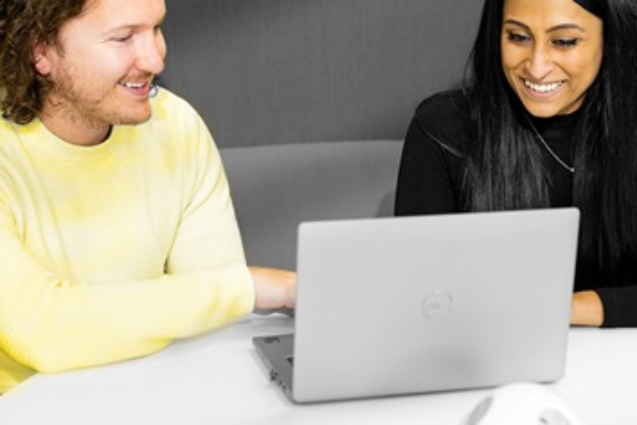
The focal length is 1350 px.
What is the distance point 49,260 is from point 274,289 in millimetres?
378

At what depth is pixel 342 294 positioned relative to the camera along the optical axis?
152 centimetres

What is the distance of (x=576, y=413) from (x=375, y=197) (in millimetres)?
1314

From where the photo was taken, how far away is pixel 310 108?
8.90 feet

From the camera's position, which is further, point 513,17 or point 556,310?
point 513,17

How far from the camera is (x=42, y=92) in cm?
201

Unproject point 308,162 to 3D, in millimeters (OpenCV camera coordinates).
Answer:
(-20, -100, 2718)

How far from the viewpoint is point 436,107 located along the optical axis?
2287 mm

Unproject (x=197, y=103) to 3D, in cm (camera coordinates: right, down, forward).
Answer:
(-24, -22, 267)

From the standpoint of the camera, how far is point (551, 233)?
5.10ft

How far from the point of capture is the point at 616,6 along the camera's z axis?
7.16 ft

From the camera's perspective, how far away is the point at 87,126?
2.05 metres

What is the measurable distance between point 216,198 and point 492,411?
0.82 meters

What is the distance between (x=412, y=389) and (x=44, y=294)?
505 millimetres

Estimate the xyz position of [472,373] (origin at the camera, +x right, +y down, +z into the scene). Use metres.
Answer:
(0.19, 0.19, 1.63)

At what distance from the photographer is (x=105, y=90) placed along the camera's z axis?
1972mm

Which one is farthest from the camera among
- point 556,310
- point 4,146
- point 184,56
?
point 184,56

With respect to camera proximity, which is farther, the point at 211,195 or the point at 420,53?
the point at 420,53

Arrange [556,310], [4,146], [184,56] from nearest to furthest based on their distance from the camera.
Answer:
[556,310] → [4,146] → [184,56]

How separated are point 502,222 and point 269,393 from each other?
36 centimetres

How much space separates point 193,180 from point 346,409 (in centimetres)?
67

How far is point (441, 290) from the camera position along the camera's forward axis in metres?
1.55

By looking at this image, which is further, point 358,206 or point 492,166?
point 358,206
